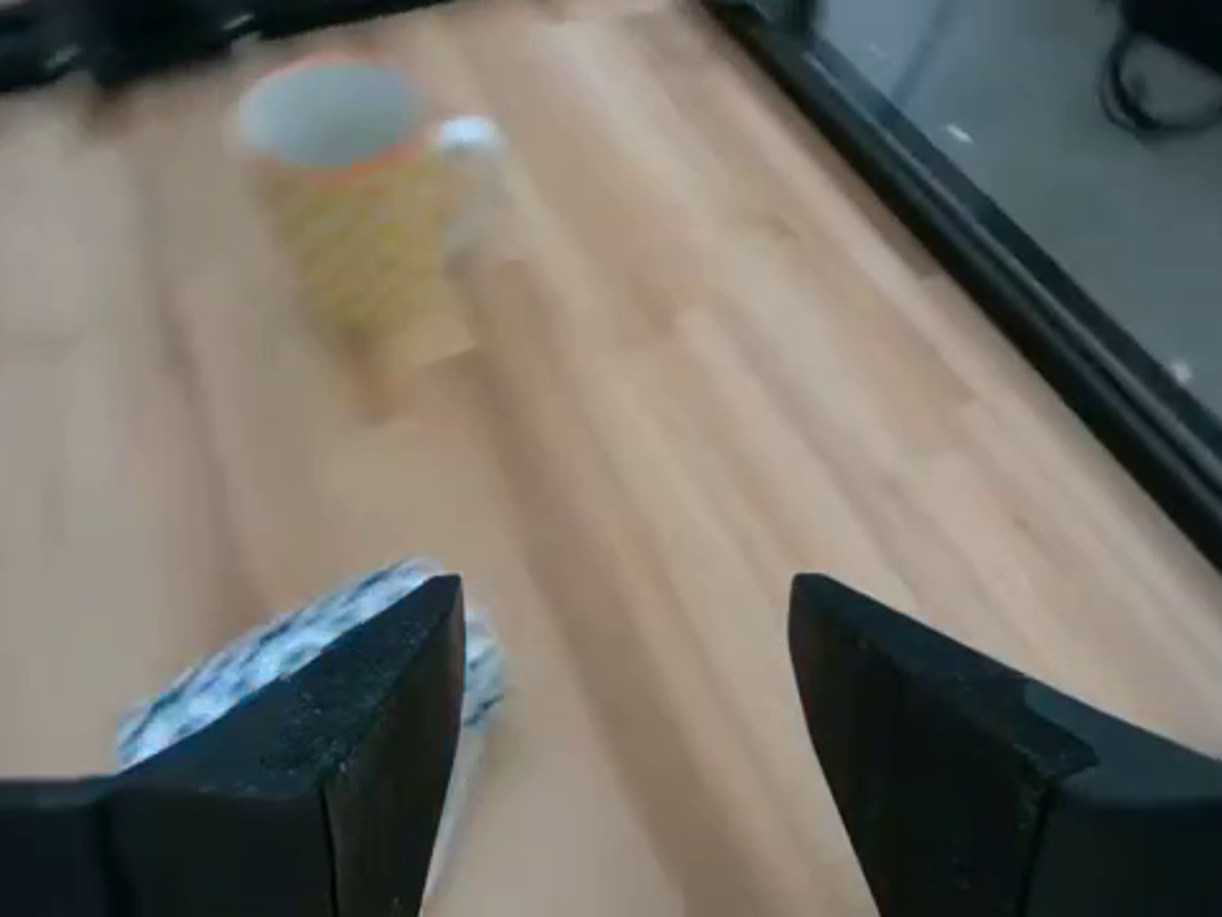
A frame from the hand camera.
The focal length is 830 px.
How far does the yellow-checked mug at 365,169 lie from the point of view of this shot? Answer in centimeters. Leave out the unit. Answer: 32.4
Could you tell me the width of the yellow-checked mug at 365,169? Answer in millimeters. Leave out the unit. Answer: 103
